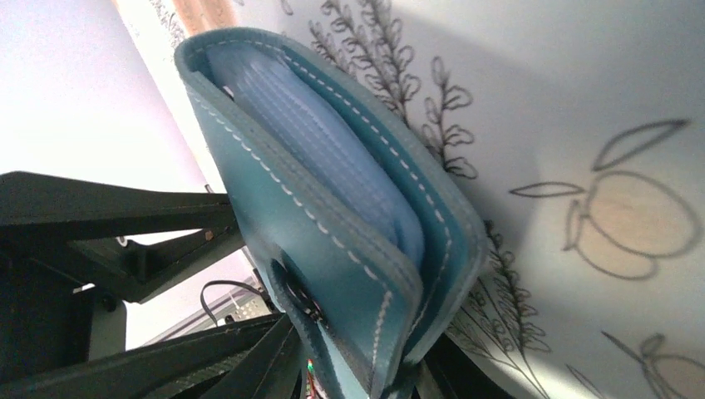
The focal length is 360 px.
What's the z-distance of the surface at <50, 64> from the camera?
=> 42.1 cm.
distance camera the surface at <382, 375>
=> 6.9 cm.
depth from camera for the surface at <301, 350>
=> 8.4 cm.
